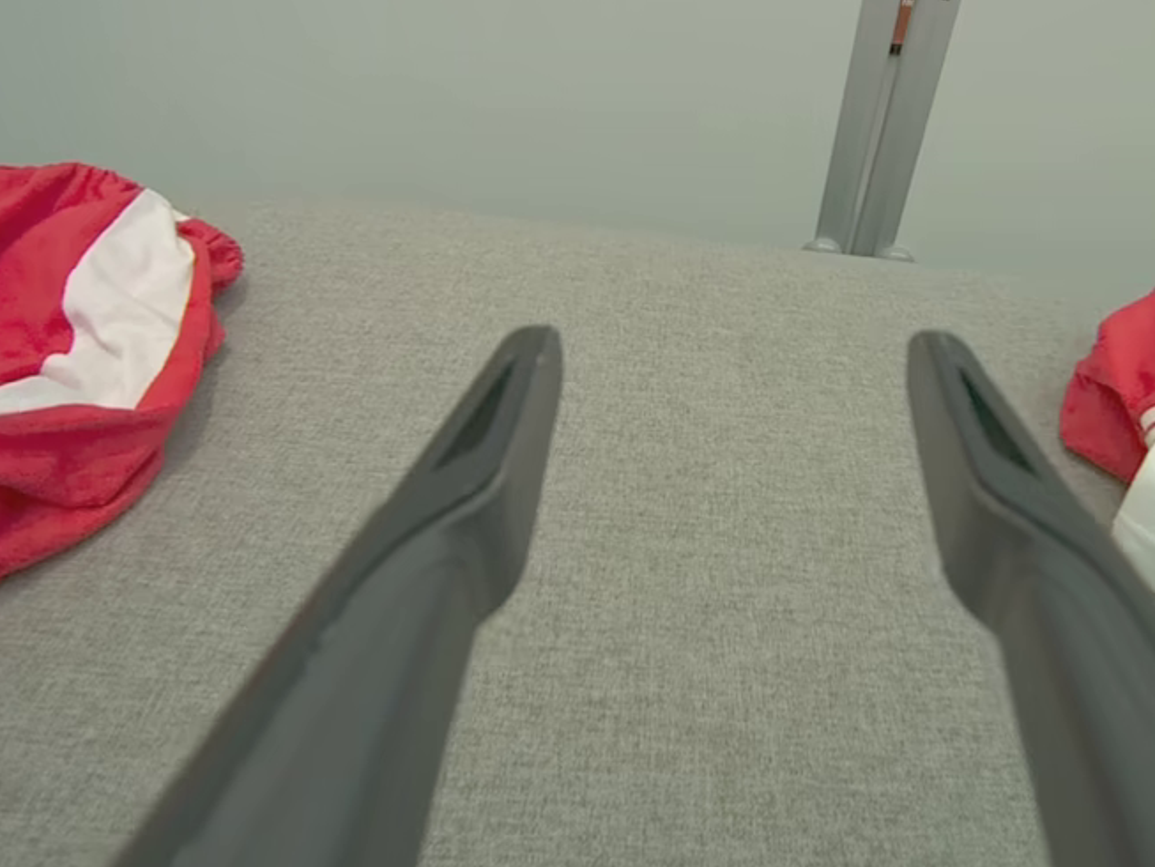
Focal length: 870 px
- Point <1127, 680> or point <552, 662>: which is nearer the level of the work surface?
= point <552, 662>
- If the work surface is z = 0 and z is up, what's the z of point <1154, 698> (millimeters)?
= 154
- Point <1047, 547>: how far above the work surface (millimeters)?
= 153
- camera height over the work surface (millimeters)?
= 206
